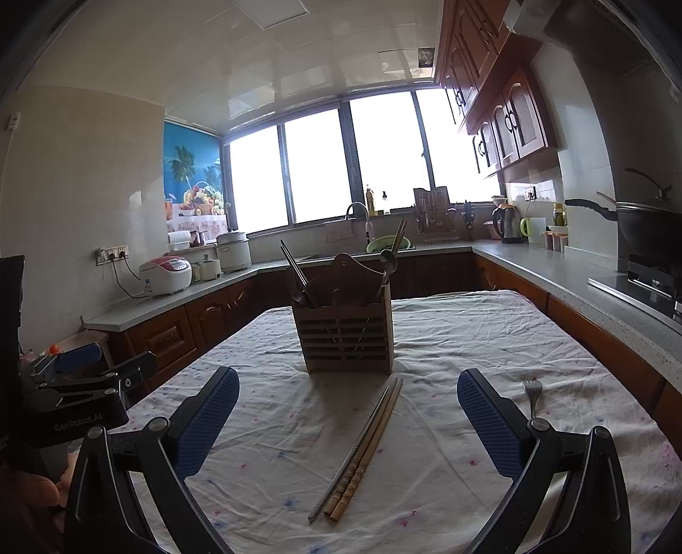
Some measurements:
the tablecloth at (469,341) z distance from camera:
17 inches
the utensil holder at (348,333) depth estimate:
15 inches
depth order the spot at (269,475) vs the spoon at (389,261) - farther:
the spoon at (389,261)
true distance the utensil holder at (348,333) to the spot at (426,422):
7 inches
